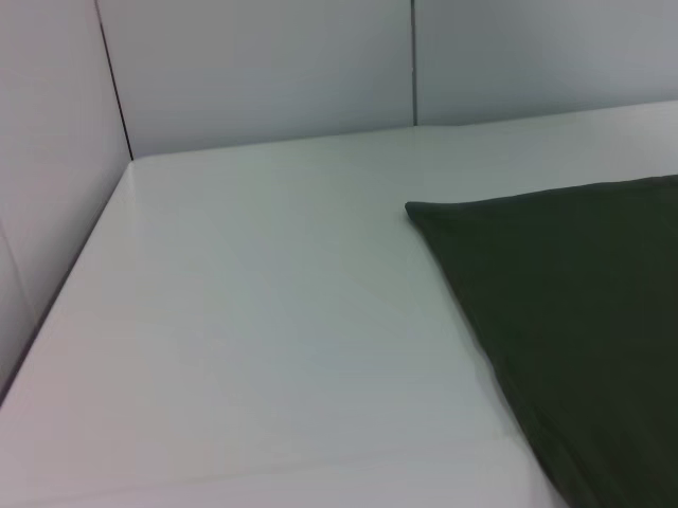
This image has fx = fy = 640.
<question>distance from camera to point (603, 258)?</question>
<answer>50.8 centimetres.</answer>
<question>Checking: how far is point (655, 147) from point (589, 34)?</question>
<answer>20.4 centimetres.</answer>
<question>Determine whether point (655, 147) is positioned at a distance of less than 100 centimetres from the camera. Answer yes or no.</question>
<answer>Yes.</answer>
